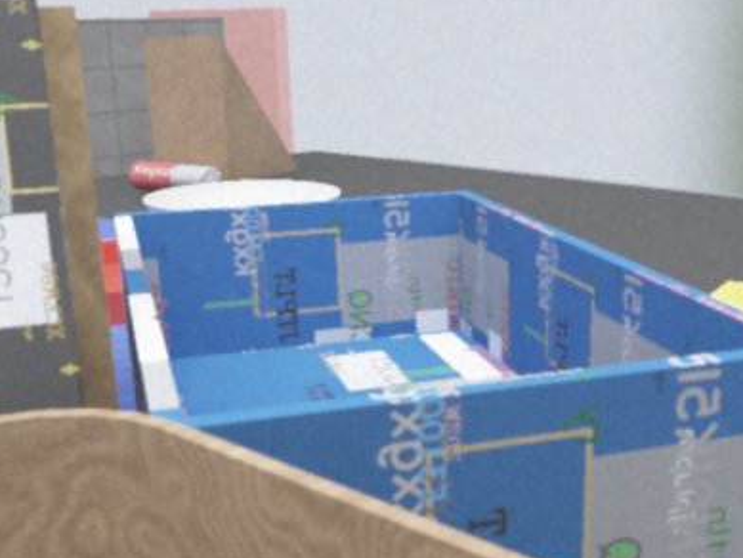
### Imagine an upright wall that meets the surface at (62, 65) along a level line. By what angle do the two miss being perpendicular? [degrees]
90°

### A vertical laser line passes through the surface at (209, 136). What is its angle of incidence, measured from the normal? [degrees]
90°

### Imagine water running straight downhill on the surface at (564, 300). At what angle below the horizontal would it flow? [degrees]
90°

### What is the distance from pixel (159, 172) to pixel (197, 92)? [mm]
79 millimetres

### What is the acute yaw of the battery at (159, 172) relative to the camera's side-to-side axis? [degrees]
34°

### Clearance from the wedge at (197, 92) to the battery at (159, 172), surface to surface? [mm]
36 millimetres

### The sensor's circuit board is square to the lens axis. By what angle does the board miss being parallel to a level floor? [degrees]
77°

